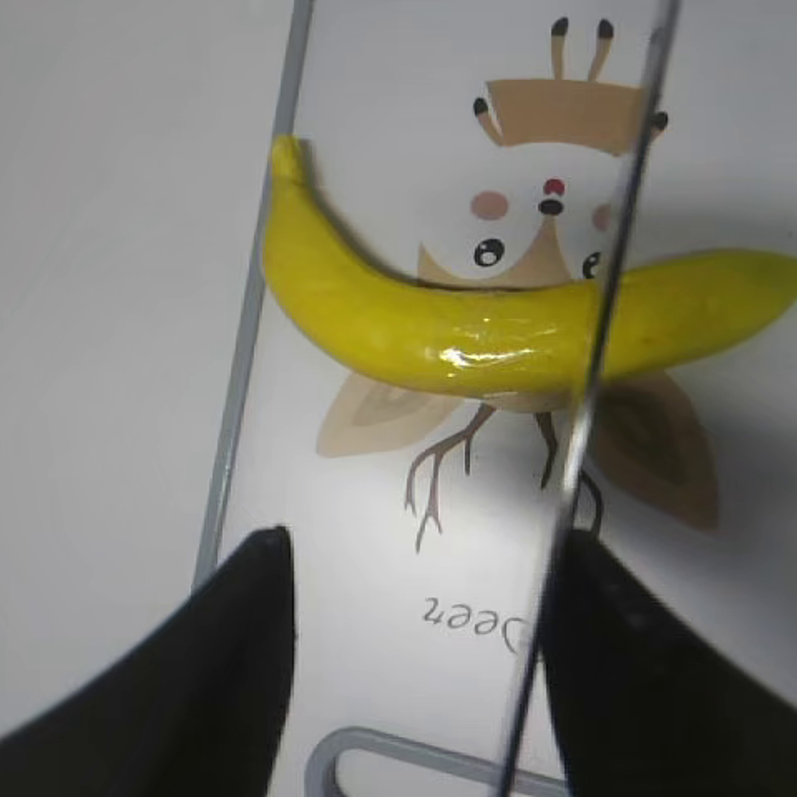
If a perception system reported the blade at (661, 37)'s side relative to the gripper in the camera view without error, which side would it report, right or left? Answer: right
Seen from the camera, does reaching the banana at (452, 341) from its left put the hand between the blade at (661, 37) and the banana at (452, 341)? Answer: no
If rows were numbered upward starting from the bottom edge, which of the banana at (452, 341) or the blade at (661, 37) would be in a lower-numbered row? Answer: the banana
